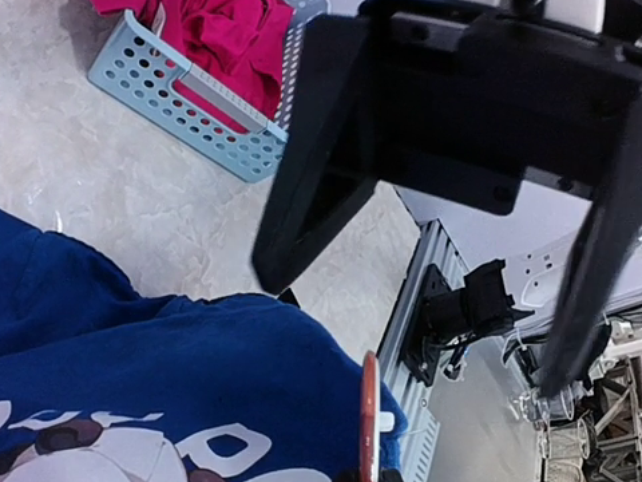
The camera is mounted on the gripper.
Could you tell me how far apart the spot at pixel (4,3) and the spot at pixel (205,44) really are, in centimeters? 19.0cm
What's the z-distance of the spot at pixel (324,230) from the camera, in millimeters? 133mm
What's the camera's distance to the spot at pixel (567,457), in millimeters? 1117mm
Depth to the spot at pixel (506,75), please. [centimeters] 11.7cm
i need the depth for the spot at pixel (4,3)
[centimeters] 28.4cm
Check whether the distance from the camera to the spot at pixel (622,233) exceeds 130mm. Nope
